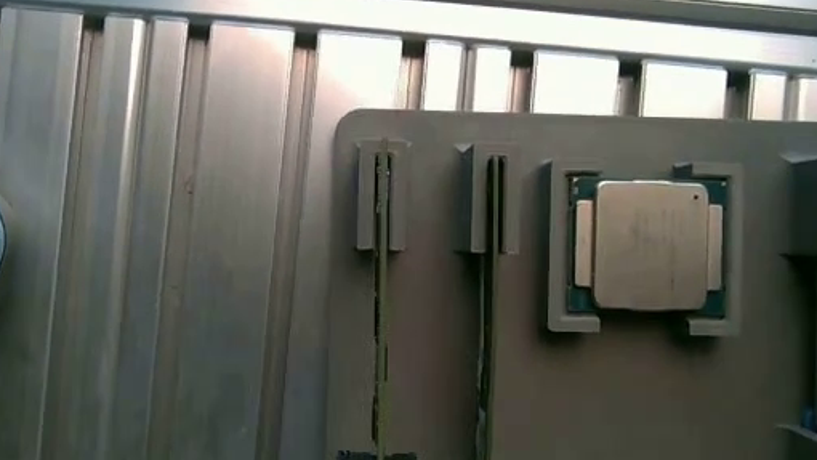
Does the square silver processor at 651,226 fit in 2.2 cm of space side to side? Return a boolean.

False

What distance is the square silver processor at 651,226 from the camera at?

8.2 in

